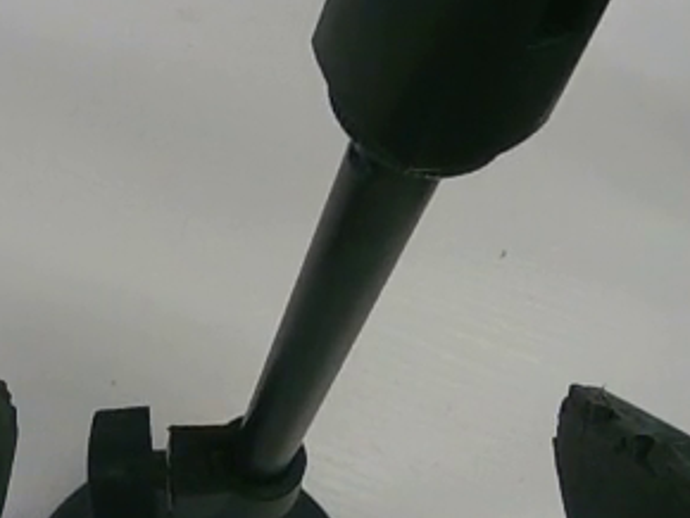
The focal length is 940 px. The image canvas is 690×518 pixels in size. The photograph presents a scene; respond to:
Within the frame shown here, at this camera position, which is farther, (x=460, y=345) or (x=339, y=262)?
(x=460, y=345)

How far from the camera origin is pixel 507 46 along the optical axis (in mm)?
125

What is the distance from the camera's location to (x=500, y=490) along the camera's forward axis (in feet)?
1.16

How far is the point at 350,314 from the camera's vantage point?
6.69 inches

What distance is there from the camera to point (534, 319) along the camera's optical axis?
1.322 ft

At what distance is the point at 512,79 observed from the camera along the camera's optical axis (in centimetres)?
12.9

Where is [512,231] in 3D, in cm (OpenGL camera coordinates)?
(7.6, 1.2, -42.8)

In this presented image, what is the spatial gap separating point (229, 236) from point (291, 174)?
45mm

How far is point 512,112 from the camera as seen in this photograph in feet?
0.43

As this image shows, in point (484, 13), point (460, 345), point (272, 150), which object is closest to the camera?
point (484, 13)

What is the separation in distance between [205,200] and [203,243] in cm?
2.3

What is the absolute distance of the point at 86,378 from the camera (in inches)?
13.51

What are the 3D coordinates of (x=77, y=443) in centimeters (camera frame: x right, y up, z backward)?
(-9.6, -6.6, -32.9)

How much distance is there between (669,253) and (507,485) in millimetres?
152

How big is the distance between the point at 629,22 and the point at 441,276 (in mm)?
221

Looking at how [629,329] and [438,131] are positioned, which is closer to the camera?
[438,131]

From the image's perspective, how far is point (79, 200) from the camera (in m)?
0.39

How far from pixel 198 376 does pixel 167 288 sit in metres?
0.04

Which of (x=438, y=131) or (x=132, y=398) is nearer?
(x=438, y=131)

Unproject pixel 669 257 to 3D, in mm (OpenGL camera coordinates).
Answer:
(150, 0, -439)

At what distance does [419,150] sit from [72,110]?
0.31 meters

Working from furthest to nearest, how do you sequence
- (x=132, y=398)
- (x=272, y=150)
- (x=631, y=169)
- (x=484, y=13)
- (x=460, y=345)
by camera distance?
(x=631, y=169) → (x=272, y=150) → (x=460, y=345) → (x=132, y=398) → (x=484, y=13)

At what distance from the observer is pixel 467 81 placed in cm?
12.8
